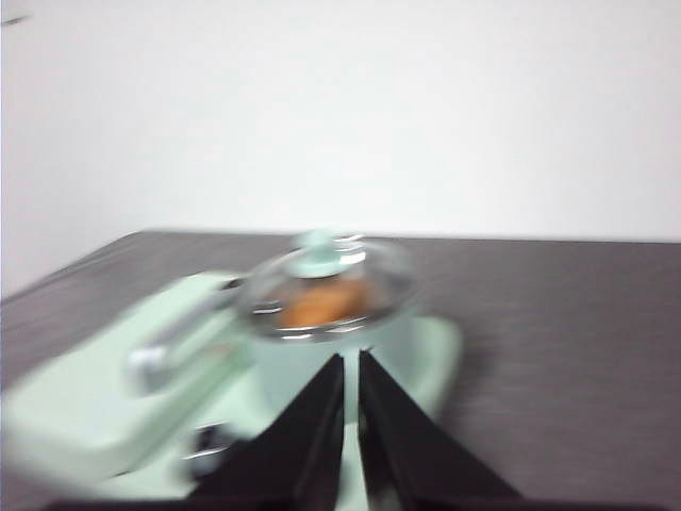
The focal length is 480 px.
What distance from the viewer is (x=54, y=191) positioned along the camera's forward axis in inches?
46.14

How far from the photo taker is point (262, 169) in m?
0.909

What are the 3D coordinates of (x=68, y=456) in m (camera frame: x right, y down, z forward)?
(-0.223, 0.161, 0.383)

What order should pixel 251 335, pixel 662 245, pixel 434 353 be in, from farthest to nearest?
pixel 662 245 > pixel 434 353 > pixel 251 335

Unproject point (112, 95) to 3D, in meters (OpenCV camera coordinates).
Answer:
(-0.471, -0.316, 0.959)

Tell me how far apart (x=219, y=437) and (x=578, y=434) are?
0.948 feet

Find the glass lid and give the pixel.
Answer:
[325,272]

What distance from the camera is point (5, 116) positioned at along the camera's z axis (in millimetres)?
1117

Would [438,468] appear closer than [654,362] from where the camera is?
Yes

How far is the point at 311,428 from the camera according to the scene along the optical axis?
0.276ft

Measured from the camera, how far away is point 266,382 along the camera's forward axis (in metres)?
0.385

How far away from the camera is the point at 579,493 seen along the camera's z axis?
351 millimetres

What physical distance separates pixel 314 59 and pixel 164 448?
0.613m

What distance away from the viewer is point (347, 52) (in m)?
0.744

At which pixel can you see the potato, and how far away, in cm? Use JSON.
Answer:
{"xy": [320, 303], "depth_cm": 39.1}

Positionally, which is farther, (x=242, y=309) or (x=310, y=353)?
(x=242, y=309)

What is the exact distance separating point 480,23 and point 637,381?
19.02 inches

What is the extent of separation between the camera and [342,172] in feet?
2.761

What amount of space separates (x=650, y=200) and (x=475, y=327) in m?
0.323
